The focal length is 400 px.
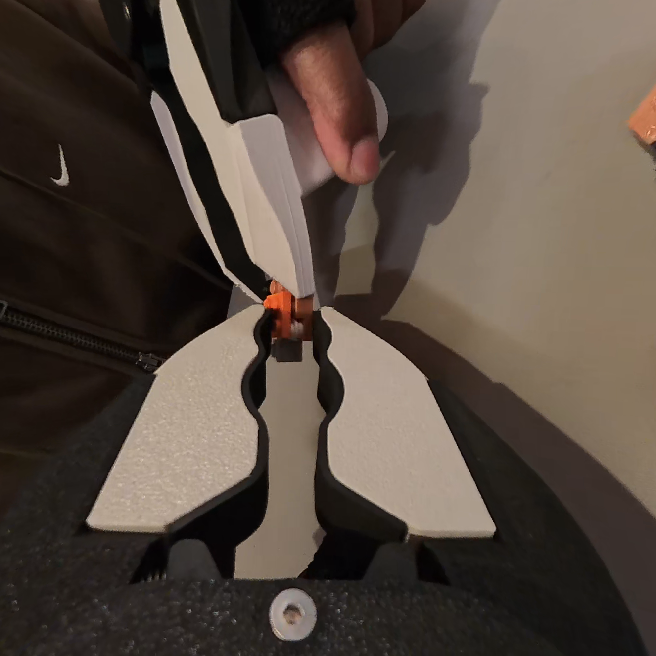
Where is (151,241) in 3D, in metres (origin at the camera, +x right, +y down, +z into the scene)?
(-0.122, -0.058, 0.261)

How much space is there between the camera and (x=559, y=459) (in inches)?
4.28

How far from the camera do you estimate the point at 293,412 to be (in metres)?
0.197

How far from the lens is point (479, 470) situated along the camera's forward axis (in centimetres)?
7.6

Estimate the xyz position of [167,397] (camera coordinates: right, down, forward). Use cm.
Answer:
(-3.6, 1.6, 8.5)

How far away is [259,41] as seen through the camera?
10.8cm

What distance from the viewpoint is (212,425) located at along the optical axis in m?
0.079

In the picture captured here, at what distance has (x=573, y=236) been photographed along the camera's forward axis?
0.124 metres

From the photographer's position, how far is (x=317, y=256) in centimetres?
22.4

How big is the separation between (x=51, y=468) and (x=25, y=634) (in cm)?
2.7

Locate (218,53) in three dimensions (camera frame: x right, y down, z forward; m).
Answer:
(-0.027, -0.067, 0.097)

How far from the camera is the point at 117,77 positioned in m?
0.269

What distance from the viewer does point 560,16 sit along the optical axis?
15.2 centimetres
